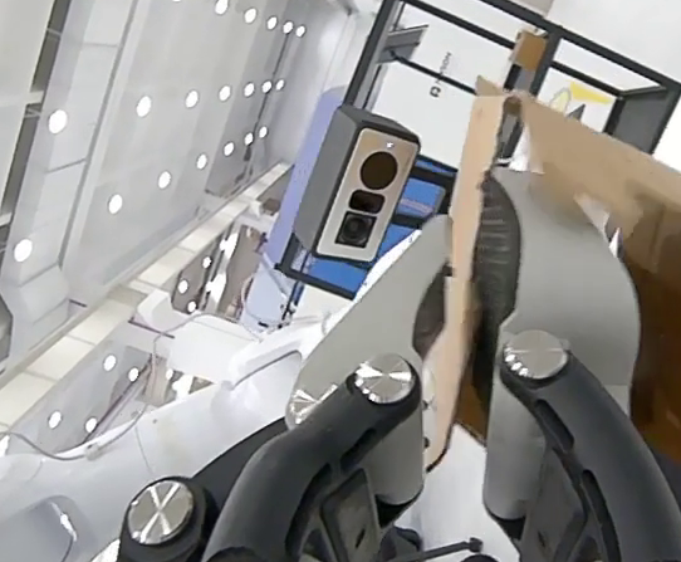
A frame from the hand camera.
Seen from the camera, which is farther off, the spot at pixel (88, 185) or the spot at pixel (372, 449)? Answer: the spot at pixel (88, 185)
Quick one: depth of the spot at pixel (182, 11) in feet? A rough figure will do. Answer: 18 ft
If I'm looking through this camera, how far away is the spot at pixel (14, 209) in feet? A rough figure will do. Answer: 16 ft
